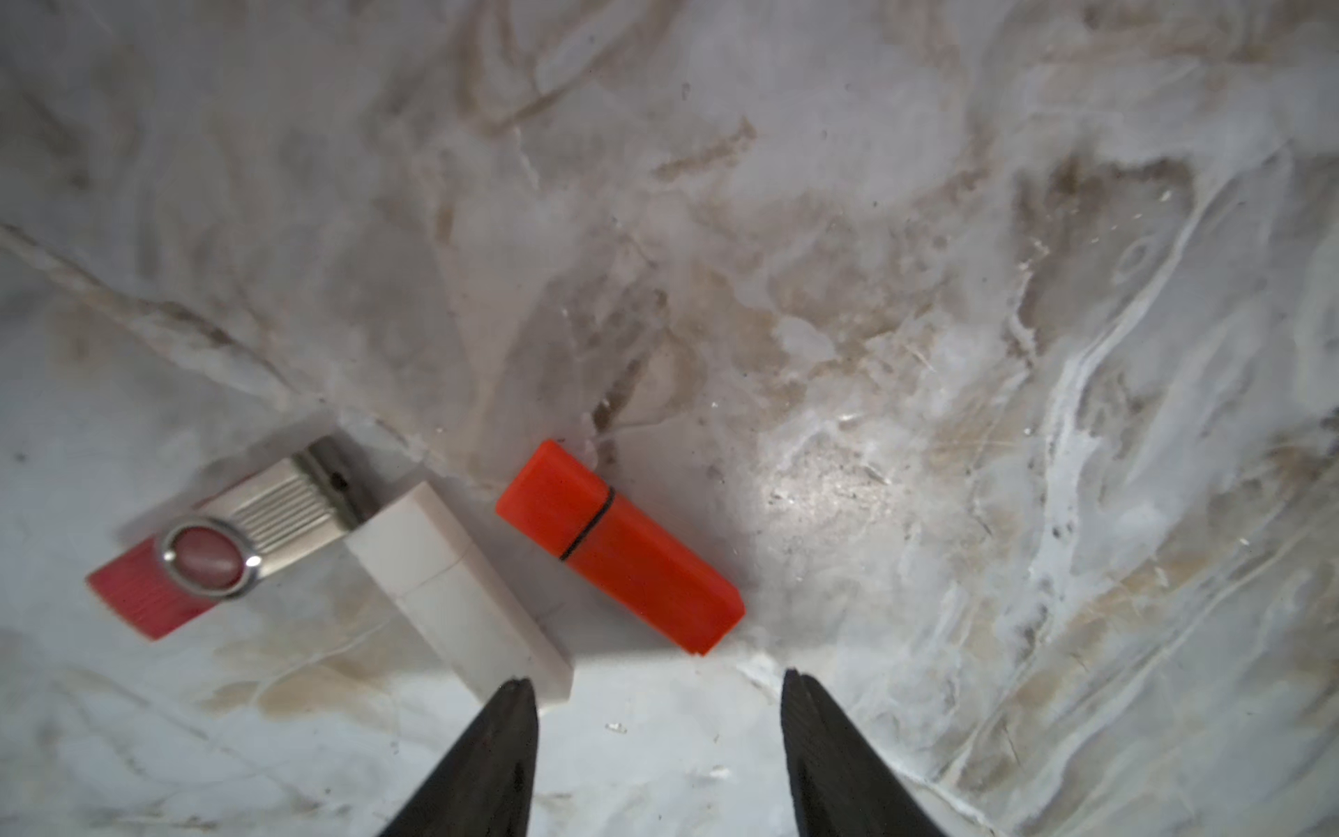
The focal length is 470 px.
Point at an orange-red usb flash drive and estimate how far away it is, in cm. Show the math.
Location: (560, 503)
Endpoints: (519, 473), (725, 633)
Apparent size = √((725 - 519)² + (633 - 473)²) = 261 px
True size ≈ 5.4 cm
Distance from the camera = focal length · true size / apparent size = 470 · 5.4 / 261 = 9.7 cm
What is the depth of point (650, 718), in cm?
11.7
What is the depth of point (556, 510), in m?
0.092
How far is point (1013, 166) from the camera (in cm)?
8.4
